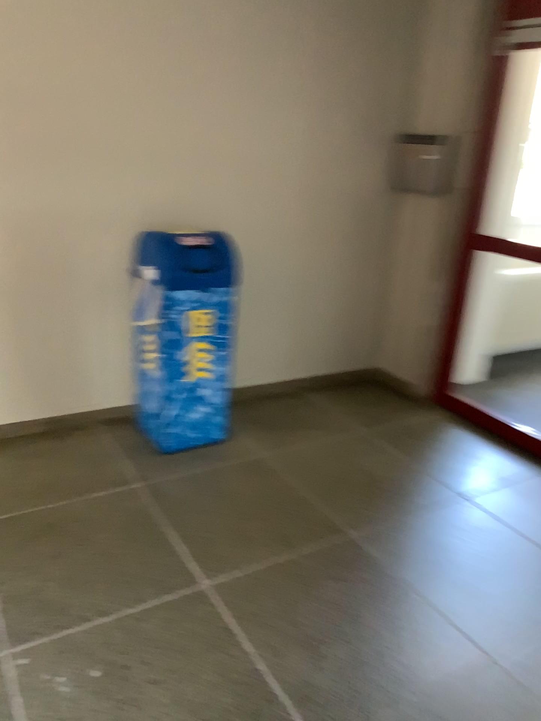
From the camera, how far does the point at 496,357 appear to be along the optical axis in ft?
12.2

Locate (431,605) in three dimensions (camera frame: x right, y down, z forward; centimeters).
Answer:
(58, 90, 215)

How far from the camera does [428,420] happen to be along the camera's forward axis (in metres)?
3.71

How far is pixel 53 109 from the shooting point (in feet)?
8.90

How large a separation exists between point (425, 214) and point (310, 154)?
2.75 feet

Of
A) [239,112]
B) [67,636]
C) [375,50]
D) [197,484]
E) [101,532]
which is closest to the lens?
[67,636]

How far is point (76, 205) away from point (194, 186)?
23.8 inches

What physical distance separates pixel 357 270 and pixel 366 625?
2.28 meters

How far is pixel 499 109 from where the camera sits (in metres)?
3.41

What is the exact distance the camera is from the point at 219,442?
3156mm

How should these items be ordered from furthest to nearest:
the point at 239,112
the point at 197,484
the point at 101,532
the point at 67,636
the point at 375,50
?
1. the point at 375,50
2. the point at 239,112
3. the point at 197,484
4. the point at 101,532
5. the point at 67,636

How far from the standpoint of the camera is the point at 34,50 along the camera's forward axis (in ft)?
8.59

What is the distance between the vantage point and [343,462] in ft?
10.2

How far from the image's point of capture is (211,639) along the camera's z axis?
6.35 feet

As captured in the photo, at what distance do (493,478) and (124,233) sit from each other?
2.23m

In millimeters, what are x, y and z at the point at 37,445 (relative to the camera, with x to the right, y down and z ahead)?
(-1163, 462, 3016)

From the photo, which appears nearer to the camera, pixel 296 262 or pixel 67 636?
pixel 67 636

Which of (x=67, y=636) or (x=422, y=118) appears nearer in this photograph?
(x=67, y=636)

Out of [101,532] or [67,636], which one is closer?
[67,636]

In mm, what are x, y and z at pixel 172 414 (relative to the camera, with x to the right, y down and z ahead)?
(-481, 303, 2979)

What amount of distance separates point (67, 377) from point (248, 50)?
1.96 meters

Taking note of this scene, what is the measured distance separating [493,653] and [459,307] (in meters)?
2.31

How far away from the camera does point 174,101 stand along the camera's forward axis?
2969mm
